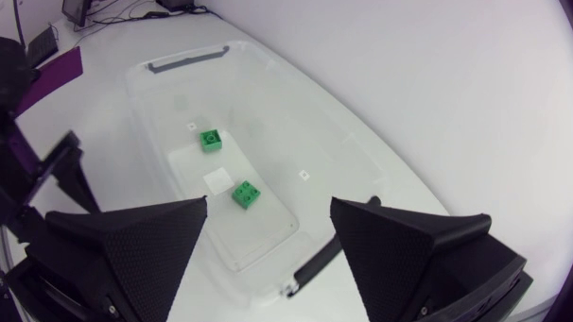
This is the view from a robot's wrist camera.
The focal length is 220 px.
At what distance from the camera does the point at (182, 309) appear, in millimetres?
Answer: 215mm
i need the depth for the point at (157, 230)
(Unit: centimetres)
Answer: 6cm
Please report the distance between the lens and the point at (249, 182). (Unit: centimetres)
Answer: 33cm
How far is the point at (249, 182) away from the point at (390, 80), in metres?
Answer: 0.40m
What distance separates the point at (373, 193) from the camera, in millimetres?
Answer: 222mm
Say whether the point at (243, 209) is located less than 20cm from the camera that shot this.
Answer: no
